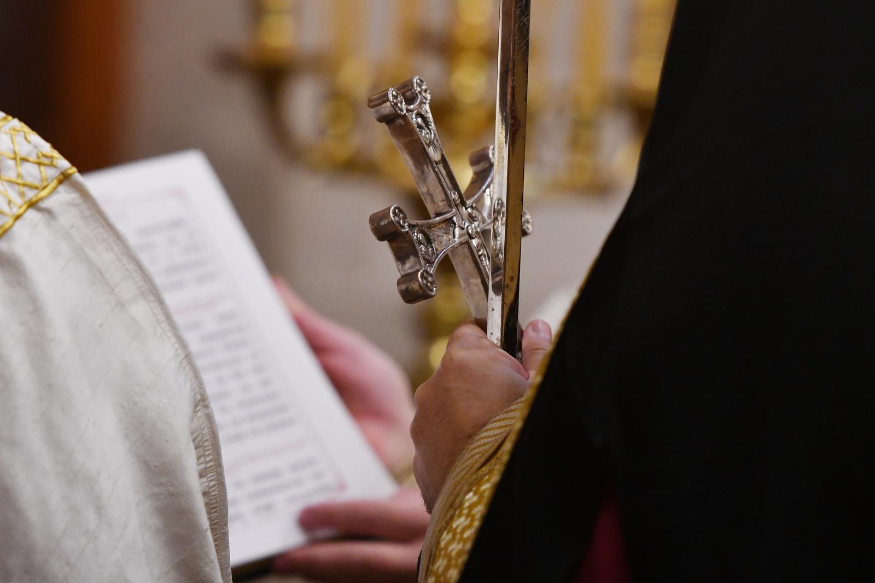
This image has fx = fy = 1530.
The silver cross @ 443,205 and the open book @ 243,355 are 39.9 cm apart.
Along the camera's viewing axis, the open book is 111.6 cm out.
As for the spot at pixel 702,45 and the silver cross, the farther away is the silver cross.
Of the spot at pixel 852,244 and the spot at pixel 287,437, the more remote from the camera is the spot at pixel 287,437.
The camera sees the spot at pixel 676,363 at a depth of 61.0 cm.
From the spot at pixel 702,45 to the spot at pixel 852,244 it is 10.0 cm.
From the spot at pixel 676,363 to the spot at pixel 287,437 it is 52.2 cm.
